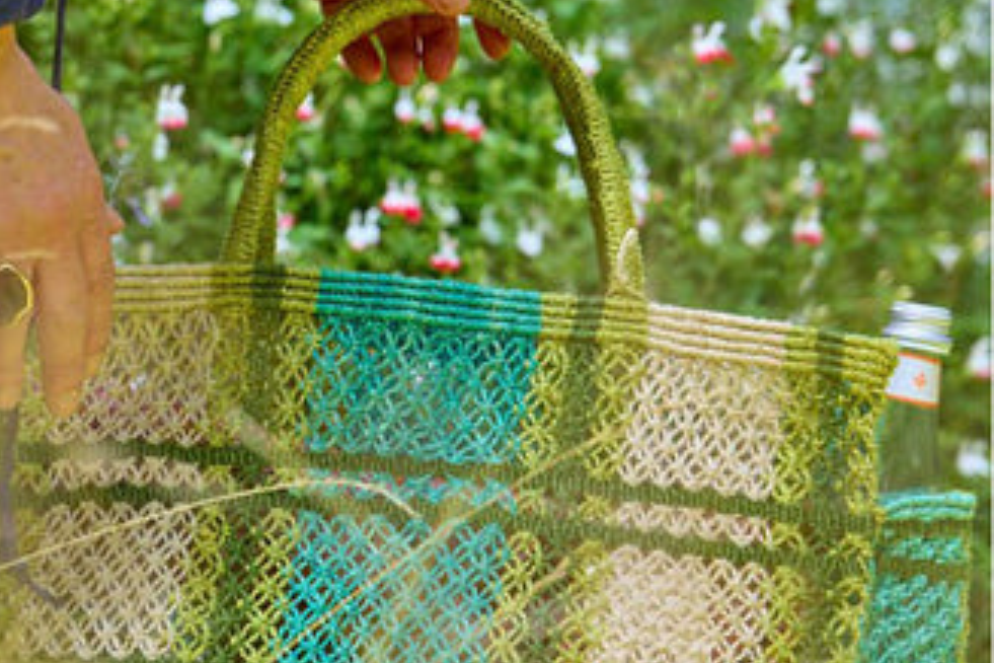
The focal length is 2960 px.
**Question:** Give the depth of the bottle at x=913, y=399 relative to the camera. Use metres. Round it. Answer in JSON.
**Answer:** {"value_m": 1.5}

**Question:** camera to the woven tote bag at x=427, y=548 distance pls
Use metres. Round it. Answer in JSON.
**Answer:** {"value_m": 1.3}

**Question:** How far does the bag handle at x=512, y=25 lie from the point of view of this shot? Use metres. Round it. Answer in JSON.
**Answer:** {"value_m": 1.4}

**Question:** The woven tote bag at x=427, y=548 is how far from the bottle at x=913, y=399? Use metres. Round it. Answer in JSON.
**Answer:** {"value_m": 0.3}

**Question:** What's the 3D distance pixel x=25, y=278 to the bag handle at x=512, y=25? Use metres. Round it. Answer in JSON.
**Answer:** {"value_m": 0.3}

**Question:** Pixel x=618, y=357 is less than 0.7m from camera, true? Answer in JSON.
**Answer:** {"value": false}

